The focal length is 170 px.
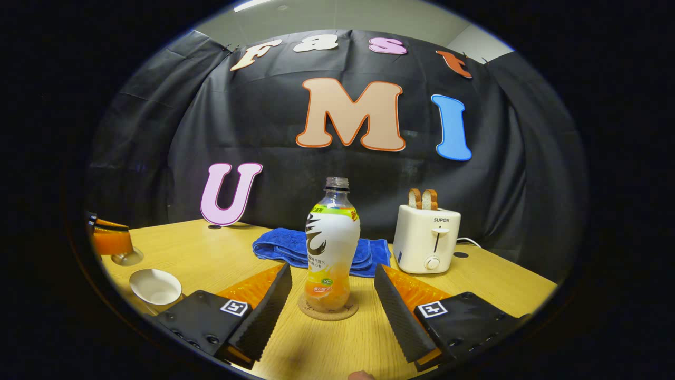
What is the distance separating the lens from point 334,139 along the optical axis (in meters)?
0.546

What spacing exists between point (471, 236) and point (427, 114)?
0.556 metres

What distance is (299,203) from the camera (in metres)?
0.591

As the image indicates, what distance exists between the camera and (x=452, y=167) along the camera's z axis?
1.626ft

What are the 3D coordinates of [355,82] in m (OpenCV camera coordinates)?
(0.066, -0.504, 0.523)

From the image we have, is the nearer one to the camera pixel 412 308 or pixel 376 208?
pixel 412 308

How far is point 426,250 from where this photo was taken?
30.5 cm

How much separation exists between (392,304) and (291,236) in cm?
43.7

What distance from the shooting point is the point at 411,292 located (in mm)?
93

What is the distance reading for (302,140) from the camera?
55.5cm

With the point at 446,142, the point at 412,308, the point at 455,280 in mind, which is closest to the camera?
the point at 412,308

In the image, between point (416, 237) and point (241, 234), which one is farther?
point (241, 234)

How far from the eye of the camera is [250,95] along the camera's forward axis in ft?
1.878

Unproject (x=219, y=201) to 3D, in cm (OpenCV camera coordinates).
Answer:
(-54.2, 3.5, 62.3)

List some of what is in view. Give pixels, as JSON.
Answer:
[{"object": "clear orange-drink bottle", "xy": [331, 247]}, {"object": "white teacup", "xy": [155, 287]}]

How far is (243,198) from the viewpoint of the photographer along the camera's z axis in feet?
1.879

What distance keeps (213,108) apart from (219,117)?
13.4 cm

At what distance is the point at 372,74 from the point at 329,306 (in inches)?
32.39
